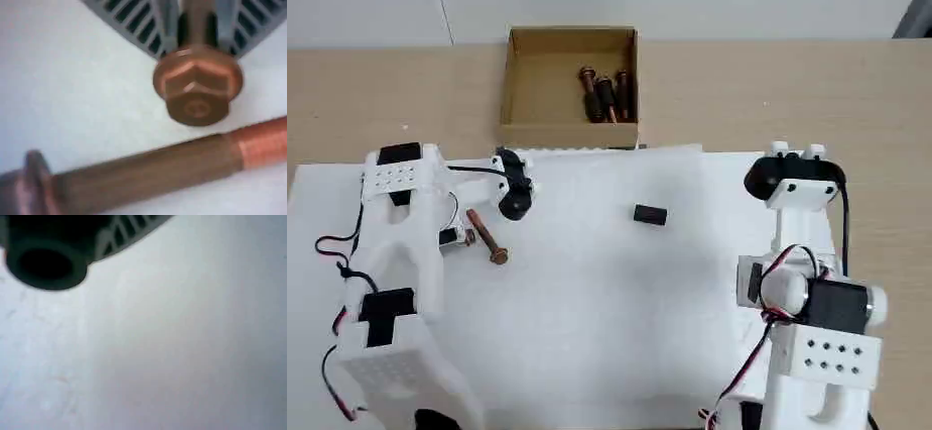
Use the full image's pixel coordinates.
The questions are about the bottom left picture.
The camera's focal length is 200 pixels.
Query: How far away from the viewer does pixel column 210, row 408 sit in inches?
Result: 8.9 inches
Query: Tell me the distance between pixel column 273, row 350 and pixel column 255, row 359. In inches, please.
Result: 0.9 inches
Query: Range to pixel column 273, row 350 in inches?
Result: 8.8 inches
